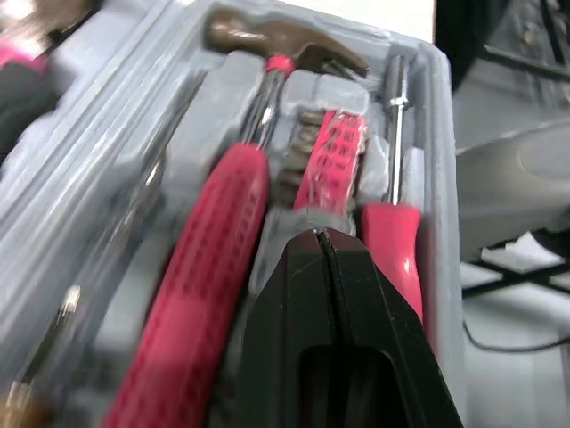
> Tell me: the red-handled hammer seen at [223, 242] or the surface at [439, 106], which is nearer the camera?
The red-handled hammer seen at [223, 242]
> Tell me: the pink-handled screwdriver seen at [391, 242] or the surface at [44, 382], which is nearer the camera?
The surface at [44, 382]
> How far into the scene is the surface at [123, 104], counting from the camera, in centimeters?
12.6cm
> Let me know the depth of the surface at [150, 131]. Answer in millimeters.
124mm
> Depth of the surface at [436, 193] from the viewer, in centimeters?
12.7cm
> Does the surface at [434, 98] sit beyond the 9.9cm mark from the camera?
Yes
